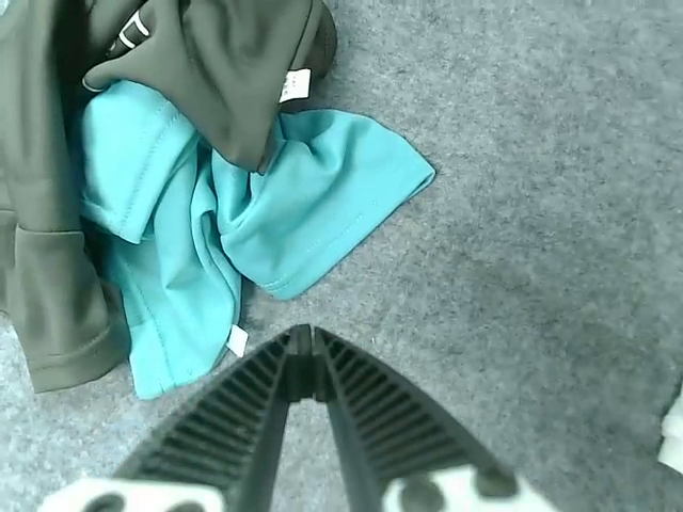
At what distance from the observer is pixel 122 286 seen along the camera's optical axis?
255 mm

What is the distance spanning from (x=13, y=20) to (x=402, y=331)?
0.740ft

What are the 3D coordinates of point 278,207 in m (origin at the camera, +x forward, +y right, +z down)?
(0.232, -0.030, -0.024)

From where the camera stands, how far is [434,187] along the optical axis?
0.264 metres

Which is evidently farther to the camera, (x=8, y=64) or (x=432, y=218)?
(x=432, y=218)

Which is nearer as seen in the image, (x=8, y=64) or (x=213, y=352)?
(x=8, y=64)

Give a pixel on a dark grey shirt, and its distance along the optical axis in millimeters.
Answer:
(225, 54), 205 millimeters

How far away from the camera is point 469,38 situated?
10.71 inches

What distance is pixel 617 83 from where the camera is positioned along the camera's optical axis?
268 mm

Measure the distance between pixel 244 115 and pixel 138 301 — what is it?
0.118 m

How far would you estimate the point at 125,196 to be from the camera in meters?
0.225

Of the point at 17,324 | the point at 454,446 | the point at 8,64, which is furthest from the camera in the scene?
the point at 17,324

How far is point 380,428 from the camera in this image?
92 millimetres

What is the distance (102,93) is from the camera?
0.704 ft

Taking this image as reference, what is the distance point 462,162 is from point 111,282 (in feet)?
0.649

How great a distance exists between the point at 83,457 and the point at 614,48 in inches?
14.41

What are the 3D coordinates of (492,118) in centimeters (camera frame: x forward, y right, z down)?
(26.7, 8.4, -7.7)

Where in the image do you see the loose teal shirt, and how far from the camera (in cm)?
[311, 204], 24.7 cm

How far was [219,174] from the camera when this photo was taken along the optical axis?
0.225 metres
